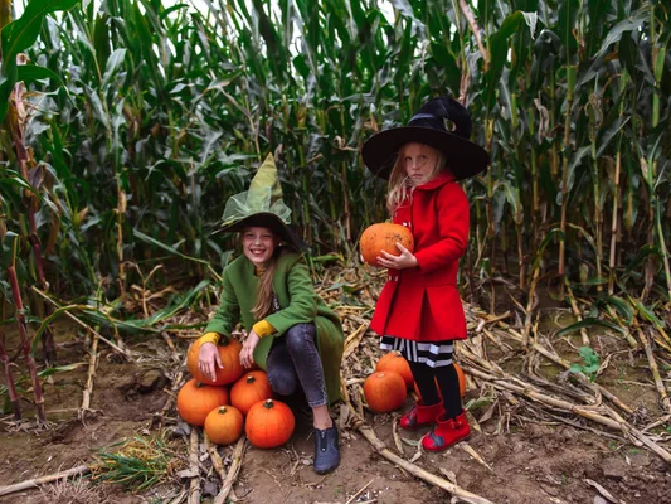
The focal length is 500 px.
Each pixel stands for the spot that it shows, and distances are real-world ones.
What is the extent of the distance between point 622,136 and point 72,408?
3.45 m

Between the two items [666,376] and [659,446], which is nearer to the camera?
[659,446]

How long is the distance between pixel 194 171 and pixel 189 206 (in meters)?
0.33

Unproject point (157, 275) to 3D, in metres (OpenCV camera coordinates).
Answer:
(-1.47, 0.19, 4.21)

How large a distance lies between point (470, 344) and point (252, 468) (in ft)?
5.14

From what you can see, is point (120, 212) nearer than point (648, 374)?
No

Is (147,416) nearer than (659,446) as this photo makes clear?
No

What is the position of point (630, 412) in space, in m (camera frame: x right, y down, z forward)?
(1.41, 0.77, 2.39)

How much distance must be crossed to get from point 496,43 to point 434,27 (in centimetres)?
97

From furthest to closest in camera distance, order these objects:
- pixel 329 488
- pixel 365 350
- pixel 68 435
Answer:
pixel 365 350 > pixel 68 435 > pixel 329 488

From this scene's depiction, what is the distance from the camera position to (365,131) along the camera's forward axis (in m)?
4.07

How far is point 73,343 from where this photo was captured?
11.0ft

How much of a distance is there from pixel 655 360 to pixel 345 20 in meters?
3.03

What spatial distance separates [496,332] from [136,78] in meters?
3.10

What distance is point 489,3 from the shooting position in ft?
9.18

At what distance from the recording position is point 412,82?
359 centimetres

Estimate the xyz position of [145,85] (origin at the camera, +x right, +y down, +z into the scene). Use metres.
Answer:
(-1.49, -1.31, 3.97)

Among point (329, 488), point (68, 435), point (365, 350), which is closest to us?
point (329, 488)

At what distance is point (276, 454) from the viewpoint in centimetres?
234

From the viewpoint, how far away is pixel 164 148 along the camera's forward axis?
158 inches

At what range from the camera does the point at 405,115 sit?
384cm

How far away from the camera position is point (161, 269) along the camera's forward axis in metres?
4.18

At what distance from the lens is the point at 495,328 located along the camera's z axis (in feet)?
11.0
